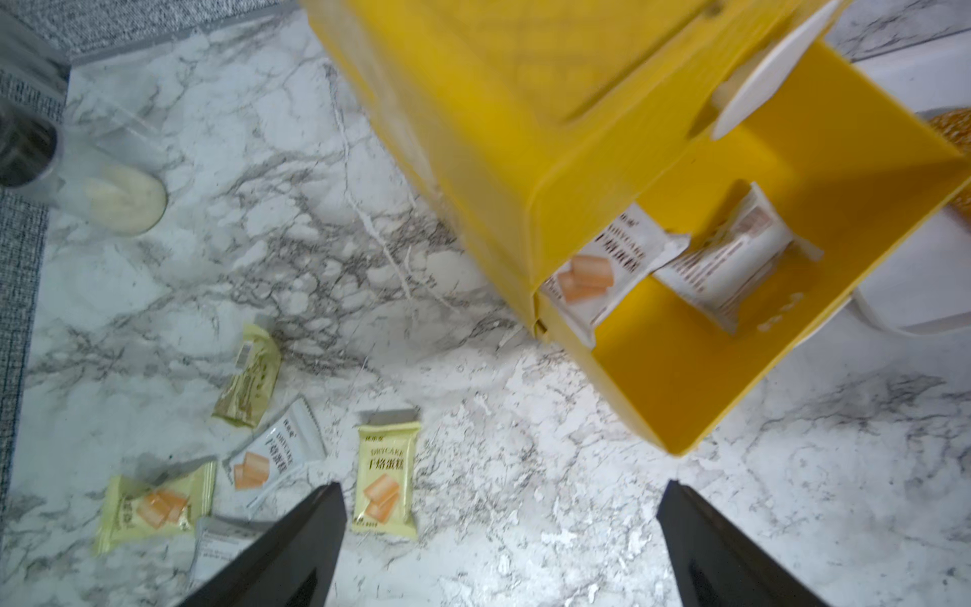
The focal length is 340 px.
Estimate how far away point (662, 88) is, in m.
0.08
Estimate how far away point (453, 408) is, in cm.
28.5
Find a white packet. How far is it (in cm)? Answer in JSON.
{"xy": [632, 245], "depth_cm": 17.3}
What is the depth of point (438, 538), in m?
0.27
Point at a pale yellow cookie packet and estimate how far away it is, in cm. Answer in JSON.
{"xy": [386, 458], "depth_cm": 27.0}
